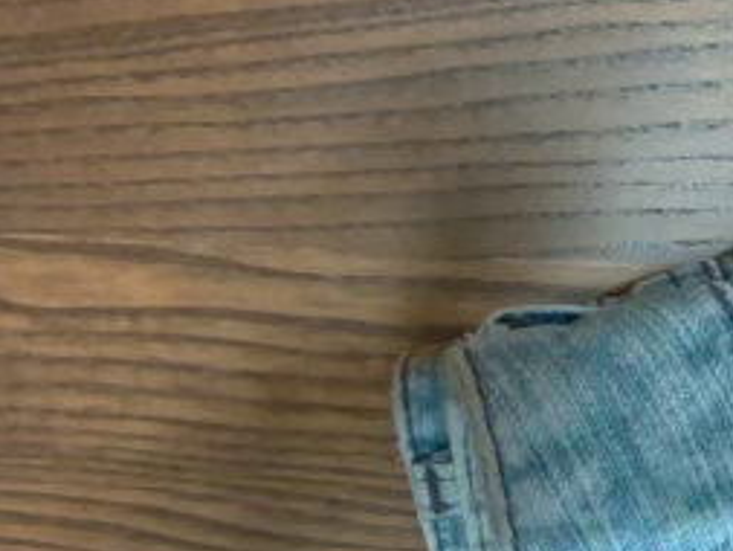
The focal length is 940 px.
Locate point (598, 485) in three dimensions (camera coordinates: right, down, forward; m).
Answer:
(0.044, 0.040, 0.174)

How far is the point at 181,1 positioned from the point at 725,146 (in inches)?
4.45

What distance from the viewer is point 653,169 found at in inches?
7.28

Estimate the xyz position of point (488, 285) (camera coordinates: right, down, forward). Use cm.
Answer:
(2.5, 0.2, 19.1)

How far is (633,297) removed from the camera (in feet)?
0.59

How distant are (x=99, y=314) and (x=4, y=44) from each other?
5.7 centimetres

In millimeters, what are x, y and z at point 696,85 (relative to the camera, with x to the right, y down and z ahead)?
(66, -38, 183)

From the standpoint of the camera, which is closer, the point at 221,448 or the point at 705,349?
the point at 705,349

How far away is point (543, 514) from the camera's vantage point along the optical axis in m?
0.17

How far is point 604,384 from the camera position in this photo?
174 millimetres

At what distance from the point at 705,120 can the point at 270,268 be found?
93 mm

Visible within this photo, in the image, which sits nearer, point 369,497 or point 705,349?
point 705,349

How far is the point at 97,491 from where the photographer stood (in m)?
0.21

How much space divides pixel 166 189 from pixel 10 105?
0.04 m

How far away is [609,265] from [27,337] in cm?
12.0

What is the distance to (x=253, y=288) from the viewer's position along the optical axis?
0.656 ft

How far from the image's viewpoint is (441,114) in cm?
19.2

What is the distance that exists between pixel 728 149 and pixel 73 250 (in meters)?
0.14

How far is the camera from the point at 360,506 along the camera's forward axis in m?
0.20

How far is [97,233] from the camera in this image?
0.20 m
